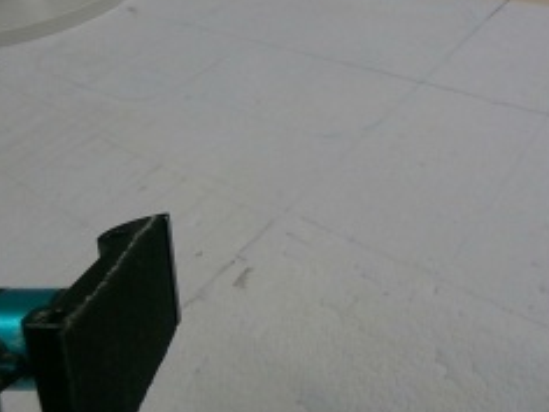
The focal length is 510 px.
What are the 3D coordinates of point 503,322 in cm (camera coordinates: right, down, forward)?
(8.0, 4.1, 16.9)

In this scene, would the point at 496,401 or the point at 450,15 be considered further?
the point at 450,15

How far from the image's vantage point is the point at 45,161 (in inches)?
11.31

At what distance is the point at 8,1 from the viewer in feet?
1.529

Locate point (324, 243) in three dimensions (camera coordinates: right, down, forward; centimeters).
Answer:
(2.1, 1.6, 21.1)

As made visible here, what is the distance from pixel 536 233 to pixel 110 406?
0.587ft

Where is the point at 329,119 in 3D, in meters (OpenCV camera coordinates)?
(0.030, -0.047, 0.277)

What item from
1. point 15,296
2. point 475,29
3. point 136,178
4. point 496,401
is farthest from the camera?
point 475,29

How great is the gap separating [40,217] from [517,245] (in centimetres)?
21.7

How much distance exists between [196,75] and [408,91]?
13.8cm

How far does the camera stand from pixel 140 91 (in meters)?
0.330

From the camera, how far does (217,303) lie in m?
0.196

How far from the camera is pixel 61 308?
6.9cm

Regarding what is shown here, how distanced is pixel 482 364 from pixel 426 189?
88mm

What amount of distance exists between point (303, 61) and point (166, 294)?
0.853 ft

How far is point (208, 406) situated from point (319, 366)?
1.53 inches

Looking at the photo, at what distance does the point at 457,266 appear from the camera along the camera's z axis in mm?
191

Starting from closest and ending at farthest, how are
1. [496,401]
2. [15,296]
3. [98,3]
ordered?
1. [15,296]
2. [496,401]
3. [98,3]

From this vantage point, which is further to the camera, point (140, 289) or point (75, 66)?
point (75, 66)

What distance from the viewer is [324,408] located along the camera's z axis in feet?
0.518

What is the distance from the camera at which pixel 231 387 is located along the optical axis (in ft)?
0.554

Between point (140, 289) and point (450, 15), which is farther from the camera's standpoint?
point (450, 15)

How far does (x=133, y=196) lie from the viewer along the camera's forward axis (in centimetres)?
25.2
